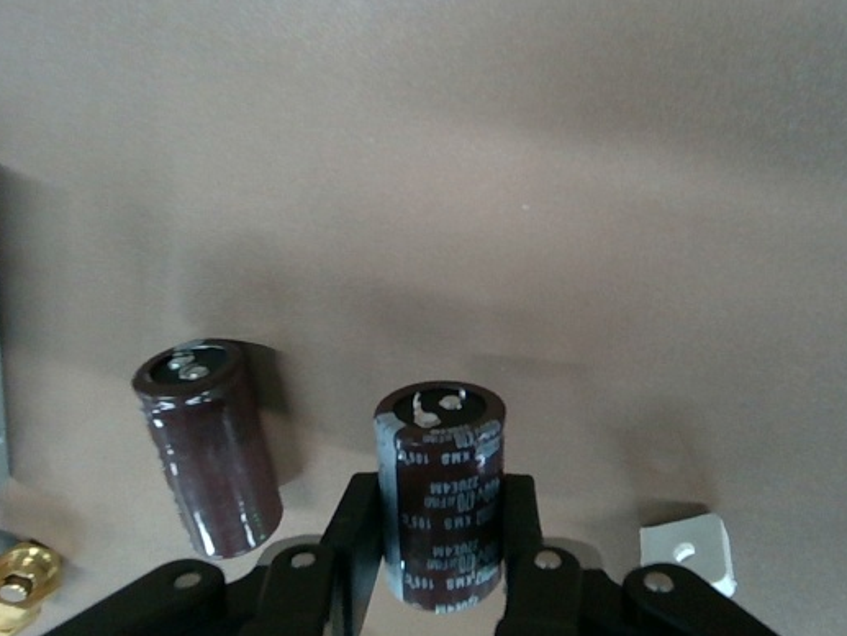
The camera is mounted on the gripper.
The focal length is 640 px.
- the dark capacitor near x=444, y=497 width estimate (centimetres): 3
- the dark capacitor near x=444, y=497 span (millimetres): 55
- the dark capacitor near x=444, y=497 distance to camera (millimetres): 142
